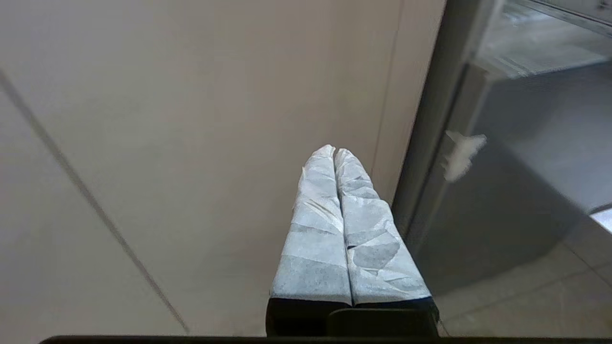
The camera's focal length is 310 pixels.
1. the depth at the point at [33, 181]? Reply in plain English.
It's roughly 37.2 cm from the lens.
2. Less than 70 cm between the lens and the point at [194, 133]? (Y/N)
Y
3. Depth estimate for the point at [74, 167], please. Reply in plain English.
Maybe 37.9 cm.
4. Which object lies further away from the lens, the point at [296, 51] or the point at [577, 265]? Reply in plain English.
Farther: the point at [577, 265]
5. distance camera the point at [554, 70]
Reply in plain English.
About 43.7 cm.
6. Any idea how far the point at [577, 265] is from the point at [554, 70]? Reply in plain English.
About 97.4 cm, straight-line.
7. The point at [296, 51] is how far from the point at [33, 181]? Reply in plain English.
About 35.4 cm apart.
